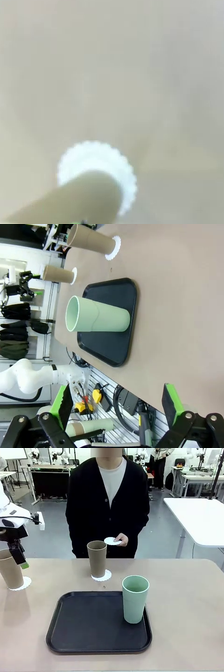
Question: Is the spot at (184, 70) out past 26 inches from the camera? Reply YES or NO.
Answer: NO

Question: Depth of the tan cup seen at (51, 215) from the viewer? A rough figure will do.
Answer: 9 inches

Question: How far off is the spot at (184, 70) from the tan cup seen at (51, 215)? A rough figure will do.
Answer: 7 inches

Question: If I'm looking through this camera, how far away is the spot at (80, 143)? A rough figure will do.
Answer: 14 inches

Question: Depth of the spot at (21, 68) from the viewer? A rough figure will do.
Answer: 14 inches

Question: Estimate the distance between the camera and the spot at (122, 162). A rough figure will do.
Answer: 13 inches

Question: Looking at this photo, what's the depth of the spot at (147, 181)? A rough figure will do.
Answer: 13 inches

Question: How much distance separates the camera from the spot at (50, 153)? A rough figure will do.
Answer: 15 inches

